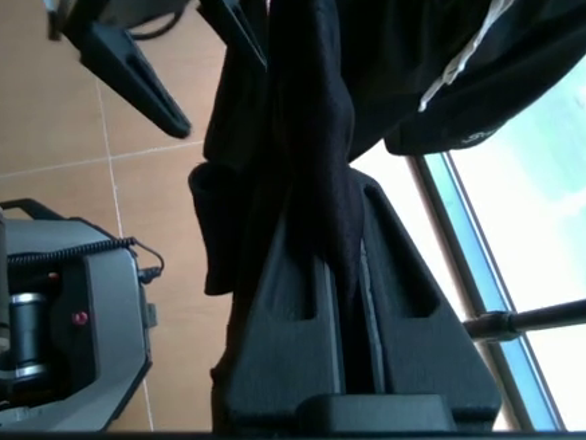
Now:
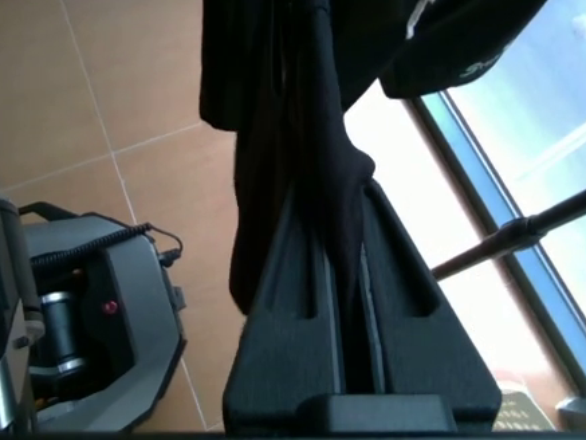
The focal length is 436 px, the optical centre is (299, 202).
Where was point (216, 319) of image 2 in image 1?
[185, 341]
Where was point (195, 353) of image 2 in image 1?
[158, 374]
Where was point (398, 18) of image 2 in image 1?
[413, 90]
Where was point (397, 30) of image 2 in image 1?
[409, 100]
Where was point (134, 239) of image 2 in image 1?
[117, 251]
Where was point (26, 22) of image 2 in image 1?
[45, 14]
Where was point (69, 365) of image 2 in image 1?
[27, 371]
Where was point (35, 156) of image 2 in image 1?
[31, 148]
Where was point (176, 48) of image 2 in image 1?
[189, 63]
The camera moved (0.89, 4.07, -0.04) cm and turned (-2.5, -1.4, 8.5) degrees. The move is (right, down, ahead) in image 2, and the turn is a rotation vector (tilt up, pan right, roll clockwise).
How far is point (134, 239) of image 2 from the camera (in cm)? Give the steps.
Match in image 1: (117, 251)
Lens distortion: small
Without the rotation = (117, 251) rotated by (2.5, 1.4, -8.5) degrees = (138, 257)
Shift in y = 257 - 239 = 18 px
Pixels from centre = 257 - 202 = 55 px
Depth = (focal length * move down - pixels from centre * move ahead) / shift = (436 * 4.07 - 55 * (-0.04)) / 18 = (1774.52 - (-2.2)) / 18 = 1776.72 / 18 = 98.7 cm
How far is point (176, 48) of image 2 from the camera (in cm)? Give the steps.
Match in image 1: (189, 63)
Lens distortion: small
Without the rotation = (189, 63) rotated by (2.5, 1.4, -8.5) degrees = (178, 60)
Shift in y = 60 - 48 = 12 px
Pixels from centre = 60 - 202 = -142 px
Depth = (focal length * move down - pixels from centre * move ahead) / shift = (436 * 4.07 - (-142) * (-0.04)) / 12 = (1774.52 - 5.68) / 12 = 1768.84 / 12 = 147.4 cm
